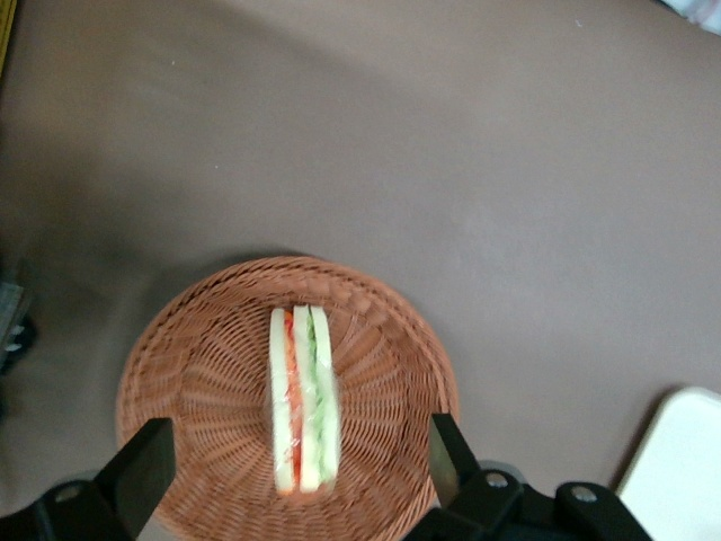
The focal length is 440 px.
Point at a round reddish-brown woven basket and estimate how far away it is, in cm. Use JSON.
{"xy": [196, 371], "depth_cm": 40.4}
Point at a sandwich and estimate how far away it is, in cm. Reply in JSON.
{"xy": [306, 411], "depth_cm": 32.8}
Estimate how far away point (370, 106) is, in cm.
39.3
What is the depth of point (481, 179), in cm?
40.9
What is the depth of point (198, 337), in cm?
40.0
